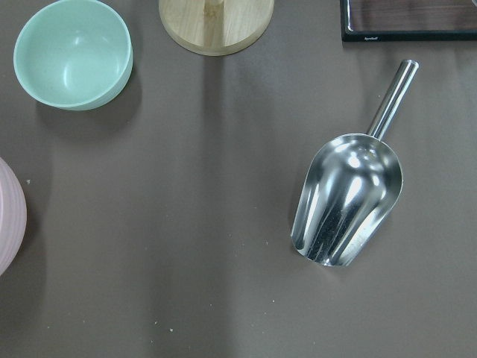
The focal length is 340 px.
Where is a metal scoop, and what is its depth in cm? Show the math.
Pixel: (353, 182)
Edges: (334, 139), (400, 189)
Apparent size = √((400 - 334)² + (189 - 139)²) = 83 px
Actual size ≈ 8.5 cm
Distance from the camera = focal length · actual size / apparent size = 340 · 8.5 / 83 = 34.8 cm
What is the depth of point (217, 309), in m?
0.38
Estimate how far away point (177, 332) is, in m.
0.38
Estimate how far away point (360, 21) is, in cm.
42.8
